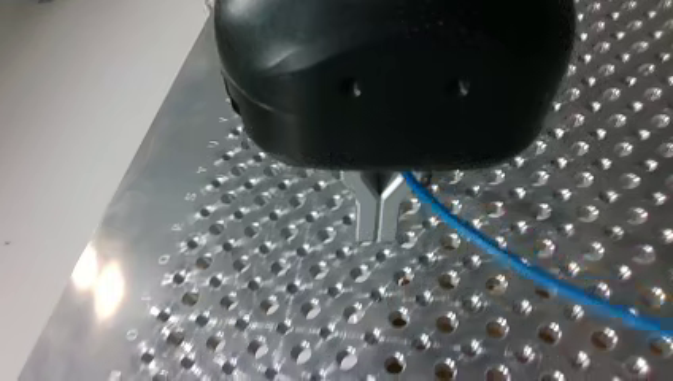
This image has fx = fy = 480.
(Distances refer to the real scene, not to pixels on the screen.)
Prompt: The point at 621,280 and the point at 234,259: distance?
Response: ~175 millimeters

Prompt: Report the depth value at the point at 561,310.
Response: ~199 millimeters

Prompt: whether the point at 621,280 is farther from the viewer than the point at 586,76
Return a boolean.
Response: false

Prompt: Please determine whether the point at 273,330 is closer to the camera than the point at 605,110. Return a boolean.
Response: true

